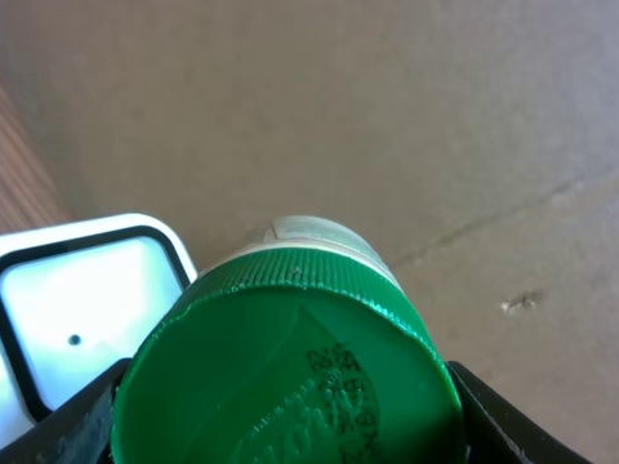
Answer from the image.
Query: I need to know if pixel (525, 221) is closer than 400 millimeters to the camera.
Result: yes
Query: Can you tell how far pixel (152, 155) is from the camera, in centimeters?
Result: 26.7 centimeters
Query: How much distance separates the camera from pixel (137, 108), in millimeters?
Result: 267 millimeters
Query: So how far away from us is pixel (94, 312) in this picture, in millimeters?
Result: 171 millimeters
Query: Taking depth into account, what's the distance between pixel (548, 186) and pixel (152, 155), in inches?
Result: 8.9 inches
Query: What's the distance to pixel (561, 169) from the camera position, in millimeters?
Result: 194 millimeters
